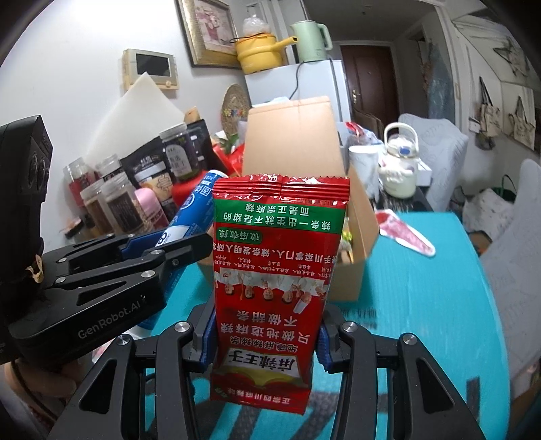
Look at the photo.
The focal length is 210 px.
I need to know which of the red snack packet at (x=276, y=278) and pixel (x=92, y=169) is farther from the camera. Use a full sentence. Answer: From the camera's viewpoint, the farther of the red snack packet at (x=276, y=278) and pixel (x=92, y=169) is pixel (x=92, y=169).
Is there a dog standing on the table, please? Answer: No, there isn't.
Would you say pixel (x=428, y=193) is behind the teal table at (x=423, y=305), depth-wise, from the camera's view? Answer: yes
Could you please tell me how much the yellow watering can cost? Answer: I'm sorry, but the photo doesn't show what the yellow watering can cost.
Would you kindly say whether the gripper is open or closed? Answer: The gripper looks closed around the packet, with its jaws on either side of it.
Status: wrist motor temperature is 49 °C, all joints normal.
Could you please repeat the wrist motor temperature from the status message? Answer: It is 49 °C.
